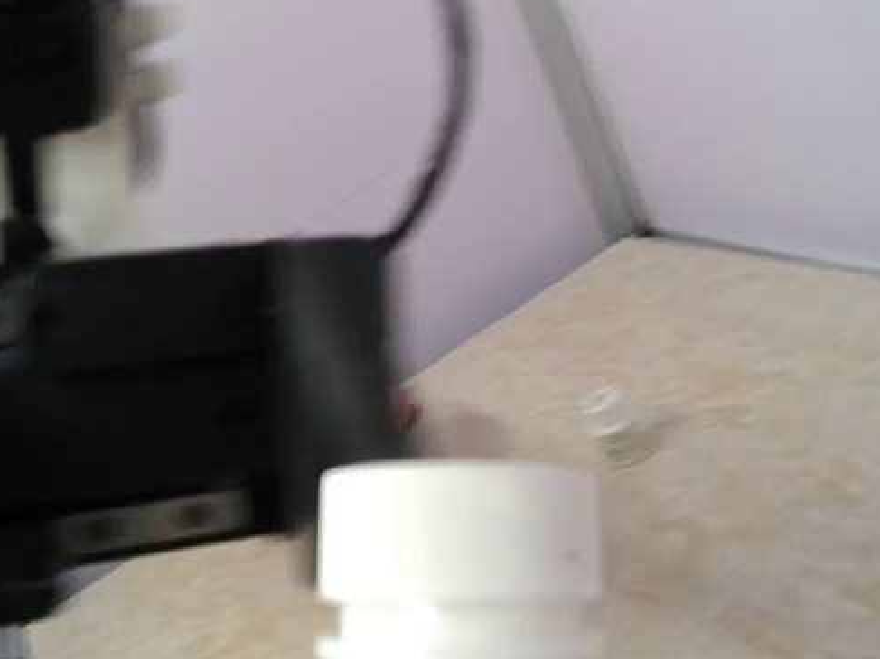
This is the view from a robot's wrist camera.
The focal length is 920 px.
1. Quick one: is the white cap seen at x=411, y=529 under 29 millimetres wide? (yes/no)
yes
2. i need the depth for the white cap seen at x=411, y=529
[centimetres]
7.9 centimetres
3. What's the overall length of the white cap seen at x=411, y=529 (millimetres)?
27 millimetres
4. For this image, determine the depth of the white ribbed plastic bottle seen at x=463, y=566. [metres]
0.078 metres
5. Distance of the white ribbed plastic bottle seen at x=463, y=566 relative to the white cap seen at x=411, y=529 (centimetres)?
0.6 centimetres
